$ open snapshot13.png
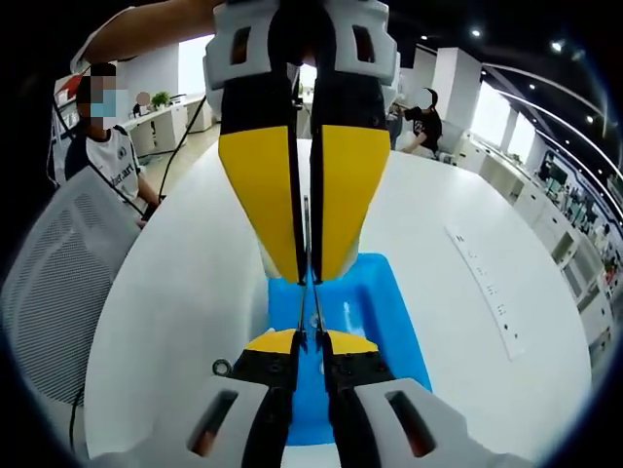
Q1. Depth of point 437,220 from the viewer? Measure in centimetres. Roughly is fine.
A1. 37 centimetres.

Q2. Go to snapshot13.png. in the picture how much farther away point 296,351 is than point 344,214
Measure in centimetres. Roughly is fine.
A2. 3 centimetres.

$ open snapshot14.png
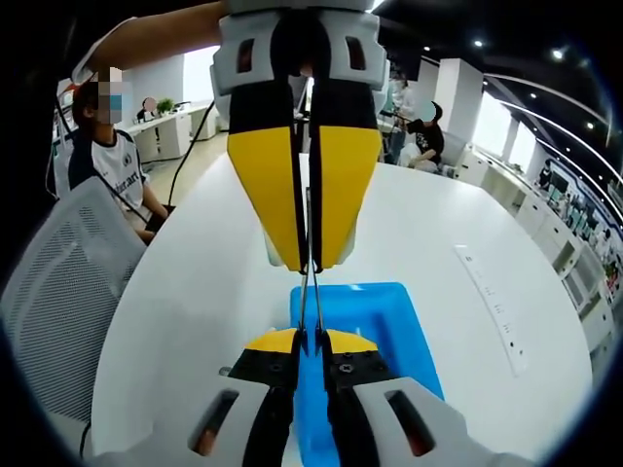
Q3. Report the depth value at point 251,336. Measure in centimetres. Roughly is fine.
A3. 19 centimetres.

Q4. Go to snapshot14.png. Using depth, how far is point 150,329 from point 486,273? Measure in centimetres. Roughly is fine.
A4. 56 centimetres.

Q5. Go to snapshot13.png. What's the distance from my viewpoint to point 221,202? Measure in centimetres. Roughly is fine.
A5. 34 centimetres.

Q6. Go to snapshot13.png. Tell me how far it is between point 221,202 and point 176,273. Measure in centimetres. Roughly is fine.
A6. 16 centimetres.

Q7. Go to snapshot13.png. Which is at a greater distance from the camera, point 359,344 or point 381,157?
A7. Point 359,344.

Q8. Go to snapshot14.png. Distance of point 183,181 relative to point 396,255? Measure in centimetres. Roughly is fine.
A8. 246 centimetres.

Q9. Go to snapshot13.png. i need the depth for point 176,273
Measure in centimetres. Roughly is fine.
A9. 22 centimetres.

